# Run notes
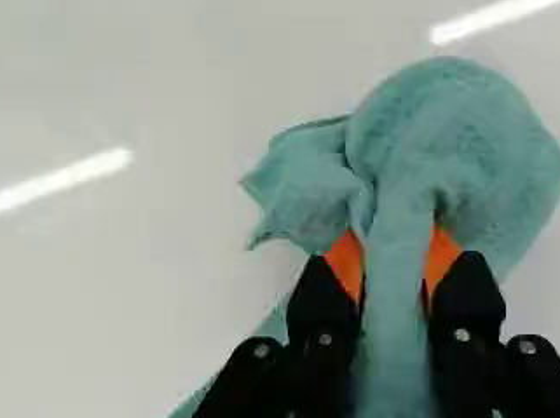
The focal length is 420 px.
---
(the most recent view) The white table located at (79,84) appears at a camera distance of 33 cm.
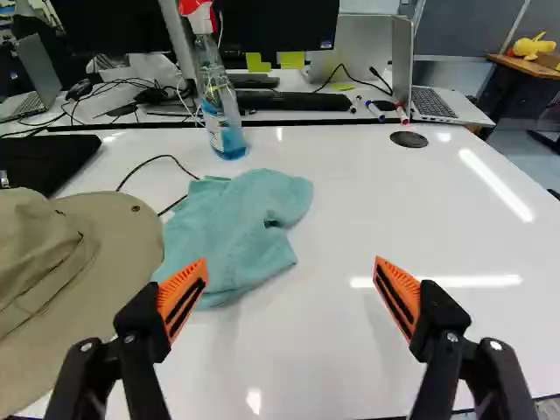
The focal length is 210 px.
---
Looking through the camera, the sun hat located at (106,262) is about 26 cm away.
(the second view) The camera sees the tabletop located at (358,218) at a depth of 33 cm.
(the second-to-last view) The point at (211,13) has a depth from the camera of 31 cm.
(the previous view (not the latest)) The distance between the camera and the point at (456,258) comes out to 12 cm.
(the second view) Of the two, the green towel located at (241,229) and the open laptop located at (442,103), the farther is the open laptop.
